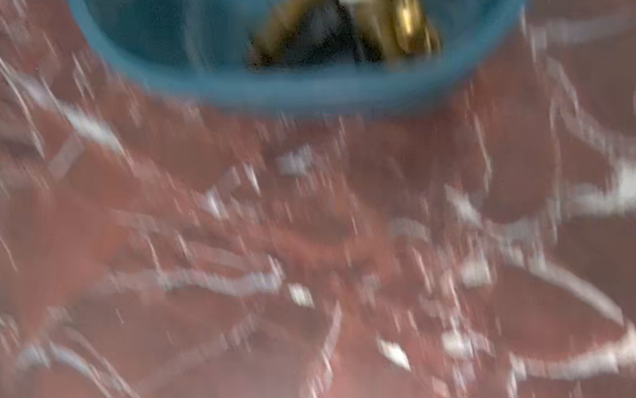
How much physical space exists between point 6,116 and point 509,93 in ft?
0.809

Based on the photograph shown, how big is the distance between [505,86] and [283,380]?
15.8 cm

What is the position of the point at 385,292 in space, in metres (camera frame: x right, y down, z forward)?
(0.031, 0.040, 0.215)

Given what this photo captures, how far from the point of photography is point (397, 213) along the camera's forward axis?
0.219 metres

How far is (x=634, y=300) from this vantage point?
19.0cm

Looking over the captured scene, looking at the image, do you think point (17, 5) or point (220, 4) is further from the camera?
point (17, 5)

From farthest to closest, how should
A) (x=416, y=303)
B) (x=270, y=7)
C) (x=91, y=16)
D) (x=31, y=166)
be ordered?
(x=31, y=166)
(x=270, y=7)
(x=416, y=303)
(x=91, y=16)

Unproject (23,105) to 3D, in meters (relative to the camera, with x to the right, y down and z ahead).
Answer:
(-0.145, -0.041, 0.272)

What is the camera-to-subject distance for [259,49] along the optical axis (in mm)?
230

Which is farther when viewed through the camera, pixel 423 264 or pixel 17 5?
pixel 17 5

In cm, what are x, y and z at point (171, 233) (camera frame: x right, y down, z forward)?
(-6.9, 1.7, 24.3)

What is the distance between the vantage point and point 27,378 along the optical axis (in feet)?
0.821

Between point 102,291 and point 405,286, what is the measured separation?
0.483 feet

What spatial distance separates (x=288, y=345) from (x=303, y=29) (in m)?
0.131

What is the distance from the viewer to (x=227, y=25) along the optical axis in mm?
247

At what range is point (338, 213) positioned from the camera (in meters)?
0.226

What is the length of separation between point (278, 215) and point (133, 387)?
0.342 feet

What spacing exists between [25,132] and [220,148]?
0.340 ft

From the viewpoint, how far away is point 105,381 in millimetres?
241

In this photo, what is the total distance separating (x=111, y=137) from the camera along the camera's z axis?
0.258m

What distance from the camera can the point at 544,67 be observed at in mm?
214

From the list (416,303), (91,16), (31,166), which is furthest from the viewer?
(31,166)
